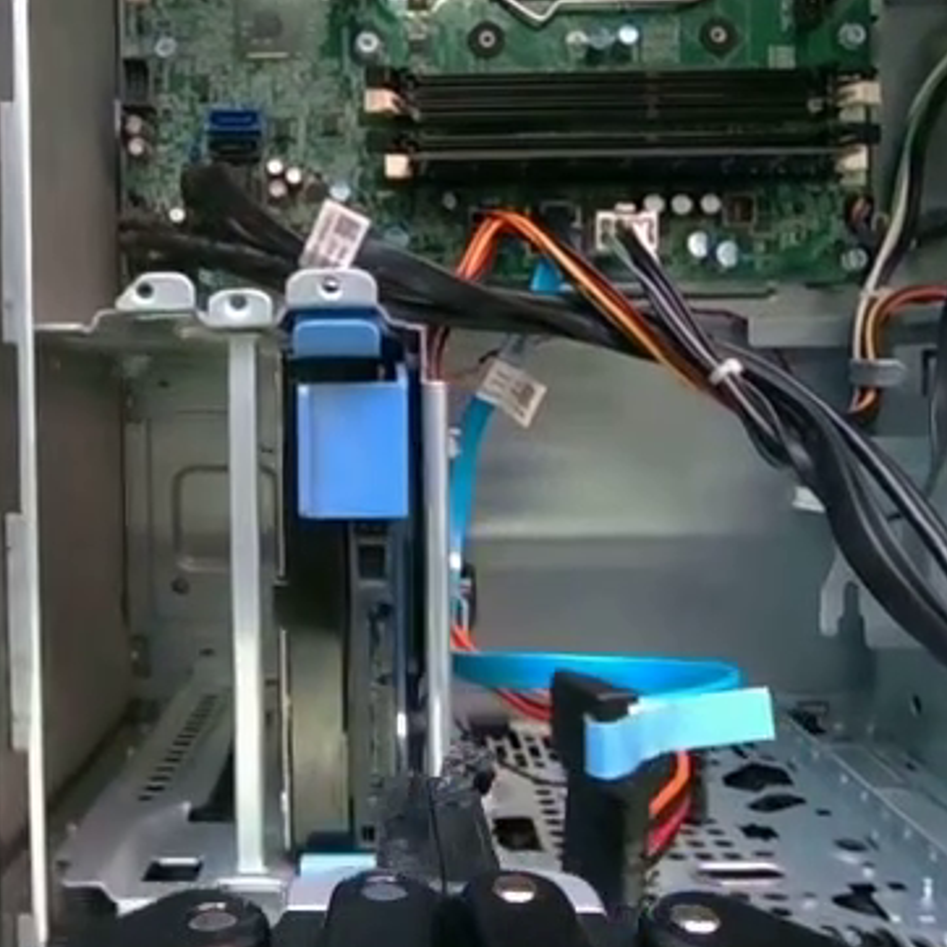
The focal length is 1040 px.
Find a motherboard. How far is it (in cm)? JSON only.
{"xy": [427, 1], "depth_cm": 33.5}
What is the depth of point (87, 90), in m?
0.31
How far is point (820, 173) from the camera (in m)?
0.33
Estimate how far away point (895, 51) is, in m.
0.34
